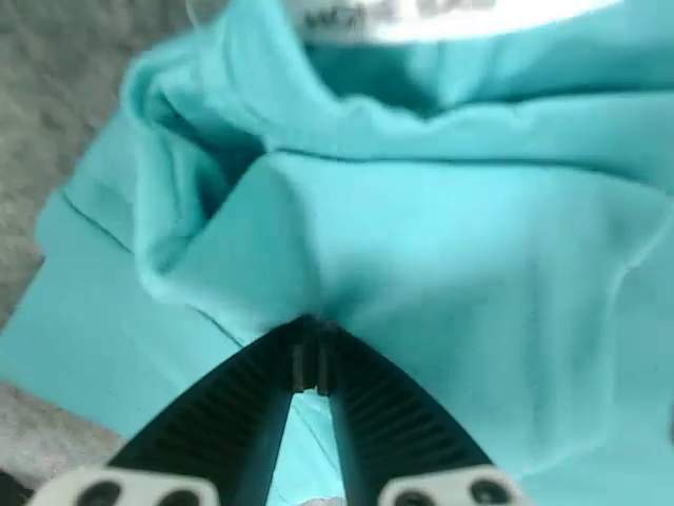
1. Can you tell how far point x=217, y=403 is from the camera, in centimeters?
Roughly 9.5 cm
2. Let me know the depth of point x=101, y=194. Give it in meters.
Roughly 0.109 m
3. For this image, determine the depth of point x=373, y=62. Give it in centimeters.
Roughly 8.4 cm
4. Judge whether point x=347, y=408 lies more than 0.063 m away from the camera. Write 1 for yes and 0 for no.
1
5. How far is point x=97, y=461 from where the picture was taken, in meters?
Roughly 0.193 m
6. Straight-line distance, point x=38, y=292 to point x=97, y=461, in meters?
Roughly 0.097 m
